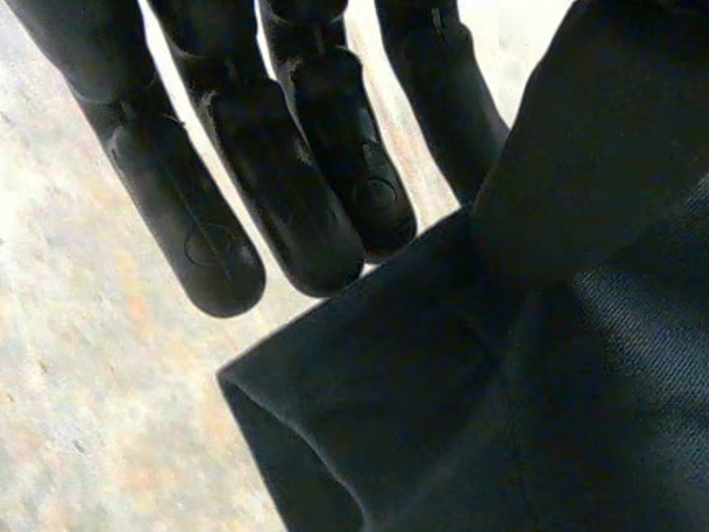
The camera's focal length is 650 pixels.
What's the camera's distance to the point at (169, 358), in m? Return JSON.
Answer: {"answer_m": 0.681}
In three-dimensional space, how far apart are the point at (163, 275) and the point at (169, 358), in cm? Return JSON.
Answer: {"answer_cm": 8.9}
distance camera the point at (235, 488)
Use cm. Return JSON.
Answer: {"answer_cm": 65.5}
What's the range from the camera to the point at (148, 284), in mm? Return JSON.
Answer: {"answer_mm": 696}
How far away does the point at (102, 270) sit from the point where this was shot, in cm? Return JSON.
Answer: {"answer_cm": 69.7}
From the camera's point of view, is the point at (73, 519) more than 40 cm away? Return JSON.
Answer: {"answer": true}
